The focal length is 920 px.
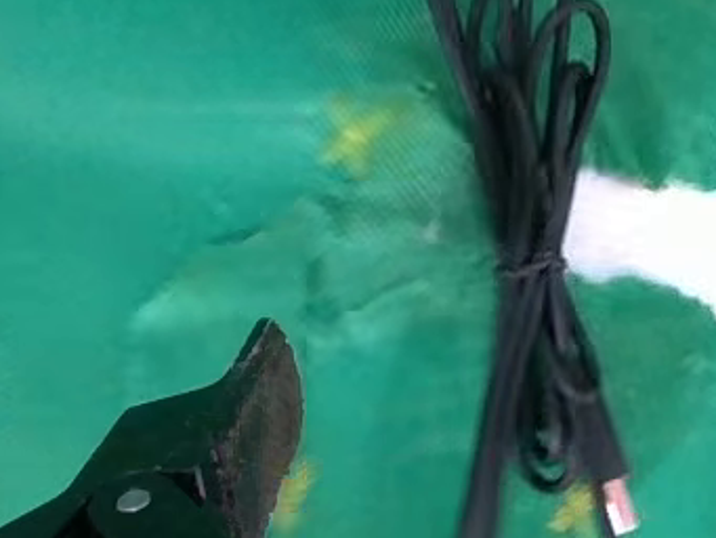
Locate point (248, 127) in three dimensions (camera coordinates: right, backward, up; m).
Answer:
(-0.019, -0.170, 0.025)

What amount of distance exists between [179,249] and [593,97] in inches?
3.09

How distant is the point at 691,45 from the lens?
0.173 m

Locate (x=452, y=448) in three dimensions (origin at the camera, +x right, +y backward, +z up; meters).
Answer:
(0.018, -0.170, -0.034)

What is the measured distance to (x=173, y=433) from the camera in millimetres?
119

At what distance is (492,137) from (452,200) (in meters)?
0.014

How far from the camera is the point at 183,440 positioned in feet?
0.385

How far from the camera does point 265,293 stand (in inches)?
6.67

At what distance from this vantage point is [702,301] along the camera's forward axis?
17.3cm

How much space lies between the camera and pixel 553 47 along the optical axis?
6.49 inches

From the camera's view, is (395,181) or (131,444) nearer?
(131,444)

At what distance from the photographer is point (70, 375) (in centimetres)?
16.8

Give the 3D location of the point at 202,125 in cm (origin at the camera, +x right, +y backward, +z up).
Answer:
(-2.6, -16.9, 2.5)

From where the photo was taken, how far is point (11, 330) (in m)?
0.168

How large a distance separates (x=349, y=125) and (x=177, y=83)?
0.099 ft

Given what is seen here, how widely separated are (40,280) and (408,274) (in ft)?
0.205

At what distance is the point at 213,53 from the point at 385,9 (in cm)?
3.2

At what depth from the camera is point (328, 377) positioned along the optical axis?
170 mm

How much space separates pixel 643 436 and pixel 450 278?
4.9 centimetres

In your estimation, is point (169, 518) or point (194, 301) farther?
point (194, 301)

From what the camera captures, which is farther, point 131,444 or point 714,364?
point 714,364
